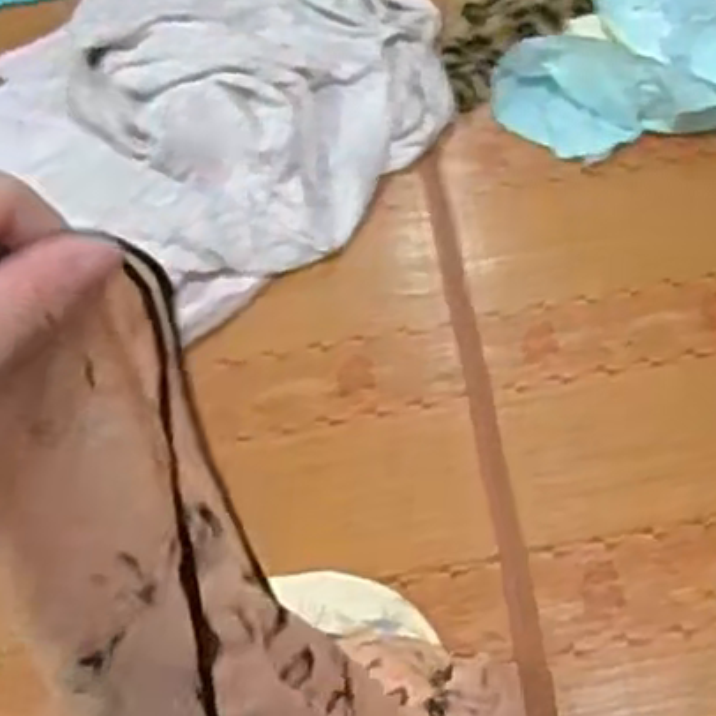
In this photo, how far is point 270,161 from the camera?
133.0cm

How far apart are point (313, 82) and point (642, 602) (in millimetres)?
737

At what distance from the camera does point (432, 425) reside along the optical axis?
1.152 m

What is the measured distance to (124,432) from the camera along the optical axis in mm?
397

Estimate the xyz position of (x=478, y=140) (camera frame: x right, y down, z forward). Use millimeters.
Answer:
(151, -270, 1388)

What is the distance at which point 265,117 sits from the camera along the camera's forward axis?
1.343m

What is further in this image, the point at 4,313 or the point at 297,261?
the point at 297,261

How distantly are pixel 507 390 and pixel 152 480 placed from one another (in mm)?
782

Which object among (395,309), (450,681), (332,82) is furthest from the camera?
(332,82)

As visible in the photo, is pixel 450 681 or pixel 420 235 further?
pixel 420 235

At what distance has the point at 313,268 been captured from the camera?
1.315m

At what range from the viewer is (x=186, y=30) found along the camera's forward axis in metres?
1.409

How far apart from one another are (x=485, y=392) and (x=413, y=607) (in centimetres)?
24.0

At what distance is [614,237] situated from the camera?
4.163ft

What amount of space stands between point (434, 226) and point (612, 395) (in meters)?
0.314

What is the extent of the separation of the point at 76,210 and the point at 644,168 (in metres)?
0.650

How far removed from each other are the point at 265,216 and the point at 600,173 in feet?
1.304

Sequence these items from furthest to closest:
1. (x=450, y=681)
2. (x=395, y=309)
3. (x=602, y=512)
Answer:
(x=395, y=309) > (x=602, y=512) > (x=450, y=681)

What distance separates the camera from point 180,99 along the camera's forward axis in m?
1.344

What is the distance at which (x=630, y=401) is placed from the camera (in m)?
1.152

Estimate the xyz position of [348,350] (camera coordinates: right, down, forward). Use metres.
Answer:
(-0.008, -0.009, 1.228)

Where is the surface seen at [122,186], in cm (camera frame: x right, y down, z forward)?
(-25.5, -19.1, 129.9)

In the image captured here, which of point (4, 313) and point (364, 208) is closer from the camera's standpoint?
point (4, 313)
